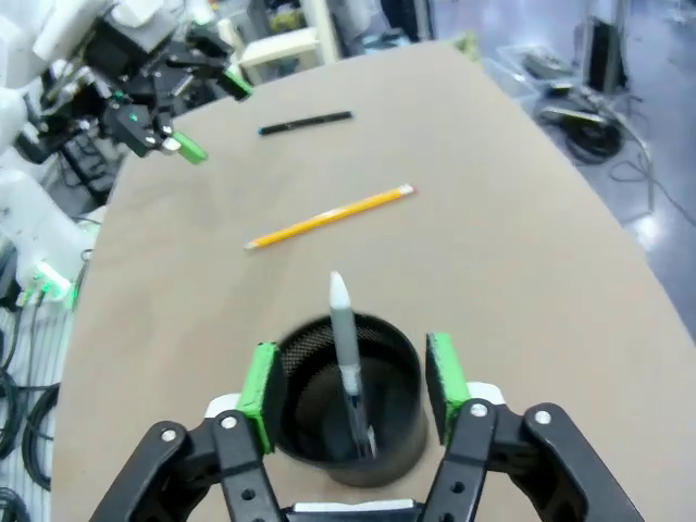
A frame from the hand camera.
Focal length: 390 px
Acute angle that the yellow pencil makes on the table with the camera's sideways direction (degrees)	17
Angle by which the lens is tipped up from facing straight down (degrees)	40
